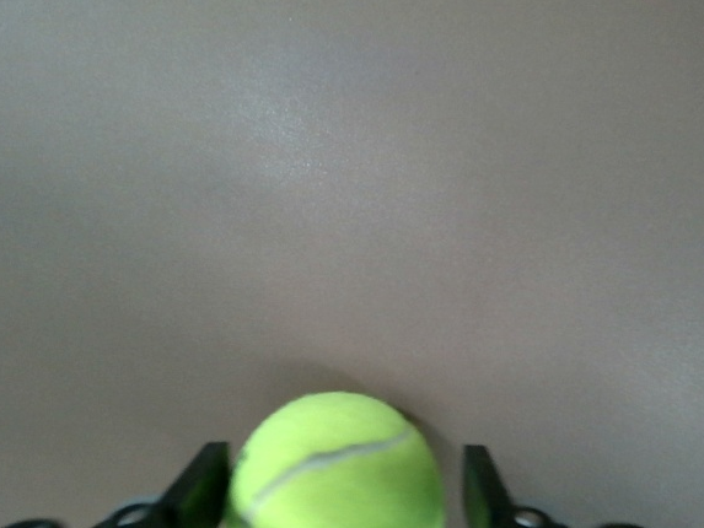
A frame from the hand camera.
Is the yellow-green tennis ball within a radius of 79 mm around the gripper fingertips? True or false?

true

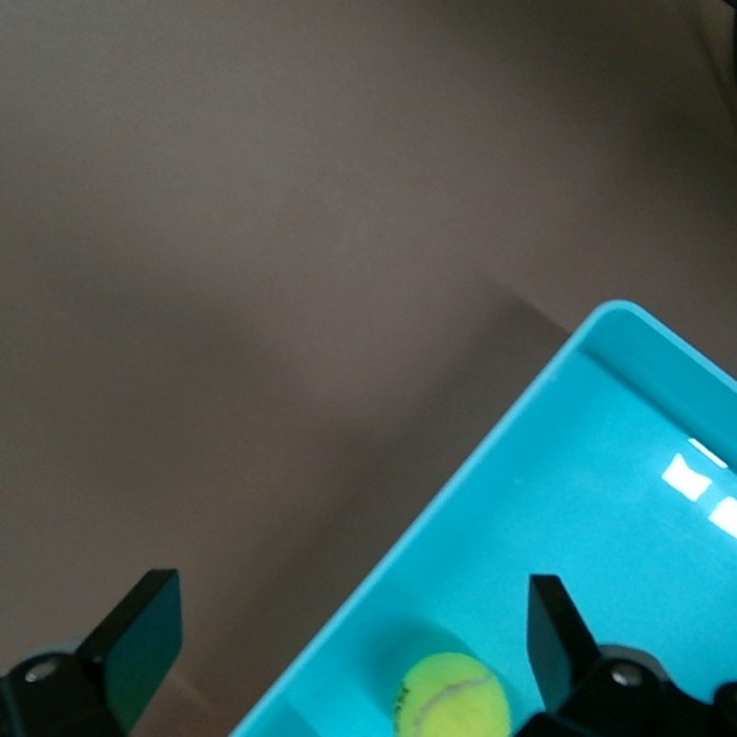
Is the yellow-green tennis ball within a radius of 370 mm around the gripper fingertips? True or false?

true

